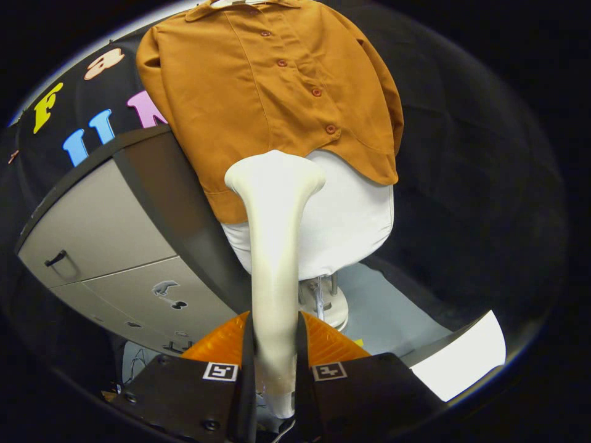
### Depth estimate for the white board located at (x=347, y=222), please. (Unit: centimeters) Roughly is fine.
42 cm

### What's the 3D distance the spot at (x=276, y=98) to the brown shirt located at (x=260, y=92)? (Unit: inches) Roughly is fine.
1 in

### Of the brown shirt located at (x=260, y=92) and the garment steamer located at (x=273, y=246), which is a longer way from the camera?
the brown shirt

